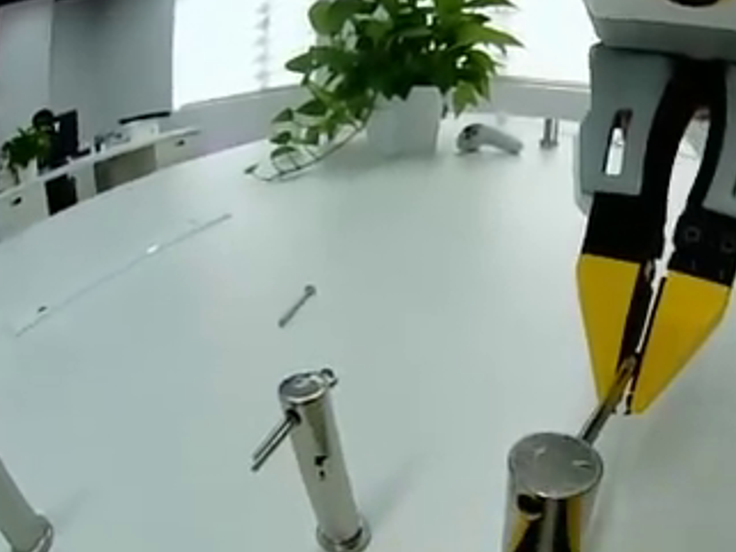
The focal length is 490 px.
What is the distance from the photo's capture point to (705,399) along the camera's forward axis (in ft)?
0.60

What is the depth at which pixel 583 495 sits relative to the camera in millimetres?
77

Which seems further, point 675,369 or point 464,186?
point 464,186

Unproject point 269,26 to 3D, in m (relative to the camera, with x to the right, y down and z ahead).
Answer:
(-0.820, -1.747, 3.088)

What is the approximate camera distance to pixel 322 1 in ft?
2.60

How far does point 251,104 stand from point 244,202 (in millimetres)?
3040

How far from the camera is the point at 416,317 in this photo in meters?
0.28

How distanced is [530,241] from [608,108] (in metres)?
0.26

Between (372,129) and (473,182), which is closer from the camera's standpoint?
(473,182)

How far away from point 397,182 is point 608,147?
0.52 m

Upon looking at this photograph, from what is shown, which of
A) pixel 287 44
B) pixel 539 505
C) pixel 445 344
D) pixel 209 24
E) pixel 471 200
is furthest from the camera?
pixel 209 24

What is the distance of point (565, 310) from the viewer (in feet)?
0.91

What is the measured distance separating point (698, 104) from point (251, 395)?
0.23 meters

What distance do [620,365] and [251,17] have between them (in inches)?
147.09

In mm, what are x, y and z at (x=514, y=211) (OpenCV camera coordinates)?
(150, -69, 488)

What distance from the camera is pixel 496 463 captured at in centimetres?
16.8

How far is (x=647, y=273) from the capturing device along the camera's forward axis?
131 millimetres

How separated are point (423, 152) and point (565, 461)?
838mm

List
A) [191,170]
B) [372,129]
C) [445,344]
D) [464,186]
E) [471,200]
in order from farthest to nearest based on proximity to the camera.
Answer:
1. [191,170]
2. [372,129]
3. [464,186]
4. [471,200]
5. [445,344]

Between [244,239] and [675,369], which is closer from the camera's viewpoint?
[675,369]

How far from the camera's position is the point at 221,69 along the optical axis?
344.7cm

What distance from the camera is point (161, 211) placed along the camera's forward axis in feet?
2.14

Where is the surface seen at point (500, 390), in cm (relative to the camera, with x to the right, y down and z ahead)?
(6.0, 5.3, 21.2)
